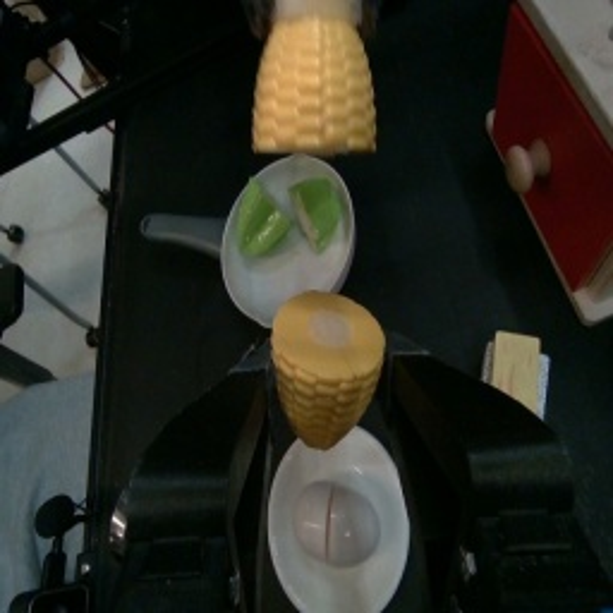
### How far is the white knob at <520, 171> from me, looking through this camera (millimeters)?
Around 259 mm.

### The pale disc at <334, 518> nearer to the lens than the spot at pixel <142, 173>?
Yes.

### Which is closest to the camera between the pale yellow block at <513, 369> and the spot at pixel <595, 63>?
The spot at pixel <595, 63> is in front.

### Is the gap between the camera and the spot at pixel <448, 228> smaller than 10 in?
No.

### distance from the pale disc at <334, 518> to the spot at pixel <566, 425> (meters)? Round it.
I get 0.17 m.

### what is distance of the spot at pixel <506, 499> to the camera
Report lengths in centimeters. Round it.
Its depth is about 7 cm.

